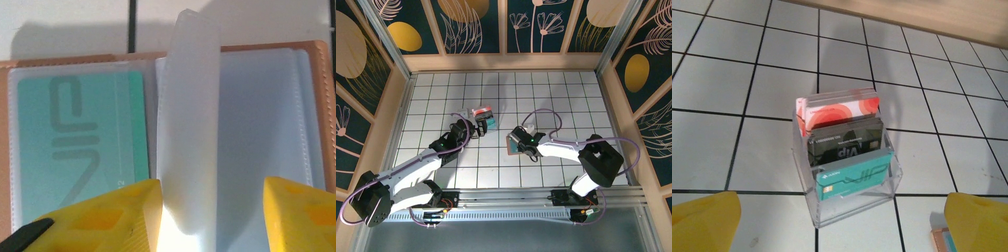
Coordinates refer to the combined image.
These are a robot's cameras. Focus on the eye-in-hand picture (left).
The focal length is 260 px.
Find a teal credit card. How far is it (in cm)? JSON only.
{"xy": [79, 134], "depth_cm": 11.2}
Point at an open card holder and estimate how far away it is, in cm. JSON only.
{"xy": [269, 114], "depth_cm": 11.6}
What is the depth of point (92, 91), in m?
0.114
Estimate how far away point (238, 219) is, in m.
0.112
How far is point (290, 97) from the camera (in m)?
0.117
